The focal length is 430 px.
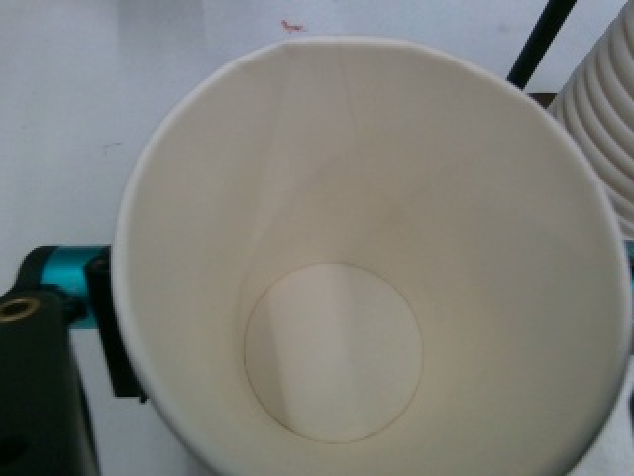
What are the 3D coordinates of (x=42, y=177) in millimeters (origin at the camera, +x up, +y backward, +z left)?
(22, -151, 99)

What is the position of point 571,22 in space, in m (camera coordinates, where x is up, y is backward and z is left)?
(0.111, -0.225, -0.132)

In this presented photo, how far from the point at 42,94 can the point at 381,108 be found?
0.523 feet

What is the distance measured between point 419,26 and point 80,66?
15.7cm

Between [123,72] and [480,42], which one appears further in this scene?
[480,42]

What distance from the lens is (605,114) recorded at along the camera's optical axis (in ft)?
0.382

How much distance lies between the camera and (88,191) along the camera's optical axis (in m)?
0.150

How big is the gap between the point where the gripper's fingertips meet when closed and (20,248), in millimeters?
106

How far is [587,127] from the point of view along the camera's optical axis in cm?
12.3

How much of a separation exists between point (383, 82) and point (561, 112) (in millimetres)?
92

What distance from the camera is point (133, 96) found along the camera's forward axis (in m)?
0.173

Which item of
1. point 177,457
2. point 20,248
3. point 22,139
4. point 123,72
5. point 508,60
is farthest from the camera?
point 508,60

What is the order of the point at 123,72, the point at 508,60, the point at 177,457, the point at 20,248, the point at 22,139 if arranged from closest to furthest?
the point at 177,457, the point at 20,248, the point at 22,139, the point at 123,72, the point at 508,60

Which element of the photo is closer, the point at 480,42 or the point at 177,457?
the point at 177,457

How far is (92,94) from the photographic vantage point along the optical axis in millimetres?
172

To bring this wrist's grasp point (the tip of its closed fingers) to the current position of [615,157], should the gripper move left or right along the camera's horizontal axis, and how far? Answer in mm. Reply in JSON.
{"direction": "right", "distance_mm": 74}

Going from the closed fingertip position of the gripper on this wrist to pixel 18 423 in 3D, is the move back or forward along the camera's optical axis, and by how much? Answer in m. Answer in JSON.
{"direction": "back", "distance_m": 0.065}

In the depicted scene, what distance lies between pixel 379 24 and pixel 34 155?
163 millimetres

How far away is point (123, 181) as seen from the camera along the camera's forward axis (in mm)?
153

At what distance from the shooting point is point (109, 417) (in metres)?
0.117

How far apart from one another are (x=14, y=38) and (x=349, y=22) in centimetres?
15.1

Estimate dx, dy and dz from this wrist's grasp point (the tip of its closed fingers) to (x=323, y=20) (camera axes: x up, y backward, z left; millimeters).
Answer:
(111, -95, 2)

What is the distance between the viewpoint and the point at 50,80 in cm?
17.4

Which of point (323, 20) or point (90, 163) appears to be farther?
point (323, 20)

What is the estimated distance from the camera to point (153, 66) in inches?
7.19

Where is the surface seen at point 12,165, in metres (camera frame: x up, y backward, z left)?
(0.026, -0.152, 0.111)

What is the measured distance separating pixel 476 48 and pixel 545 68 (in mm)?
33
